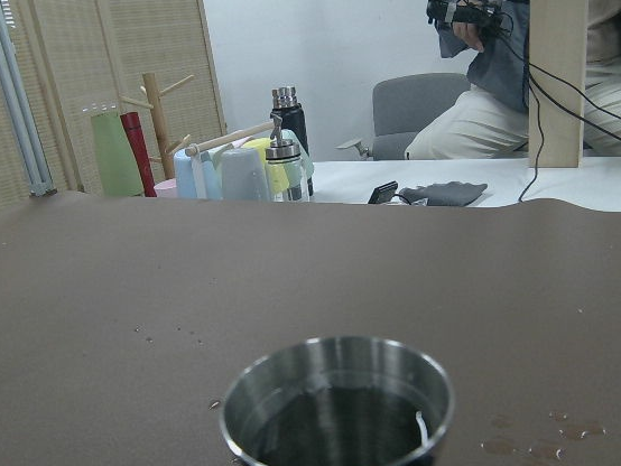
From the lens, pixel (346, 230) is about 0.558 meters away.
Pixel (396, 308) lies at roughly 0.380 meters from the camera.
The image puts pixel (16, 277) at a depth of 0.547 meters.
The 3D distance between pixel (56, 413) and pixel (43, 342) comes to 0.109 meters.
